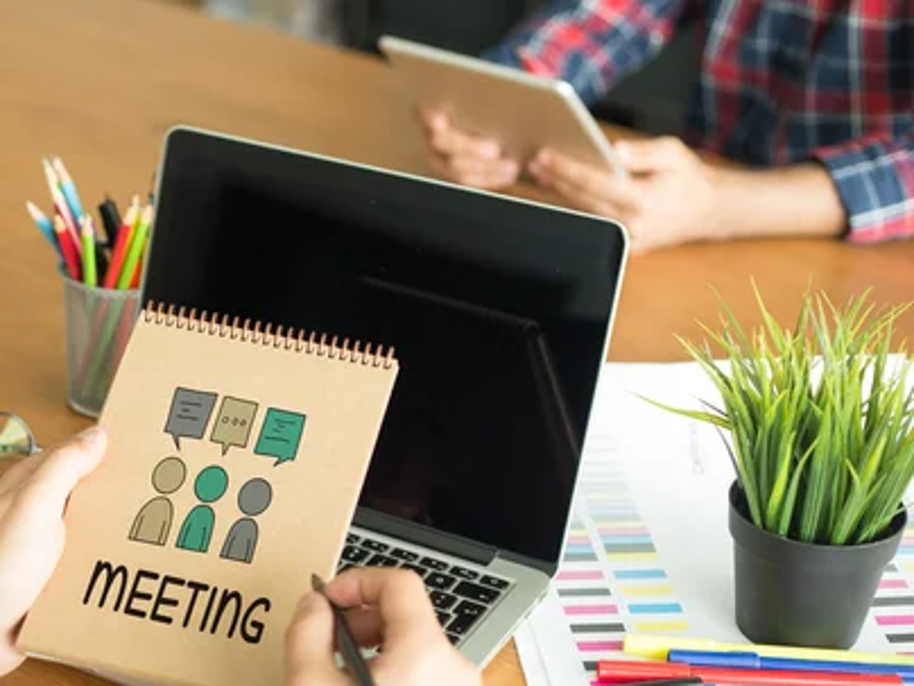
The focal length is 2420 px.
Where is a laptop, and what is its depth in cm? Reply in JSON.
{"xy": [449, 340], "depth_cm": 135.9}
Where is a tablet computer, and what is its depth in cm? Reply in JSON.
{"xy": [503, 105], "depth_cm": 176.2}
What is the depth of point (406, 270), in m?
1.376
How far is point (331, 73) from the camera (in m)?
2.137
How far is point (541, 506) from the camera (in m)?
1.338
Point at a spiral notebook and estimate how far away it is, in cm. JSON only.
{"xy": [211, 501], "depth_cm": 127.1}
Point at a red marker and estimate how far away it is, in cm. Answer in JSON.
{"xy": [752, 678], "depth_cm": 129.1}
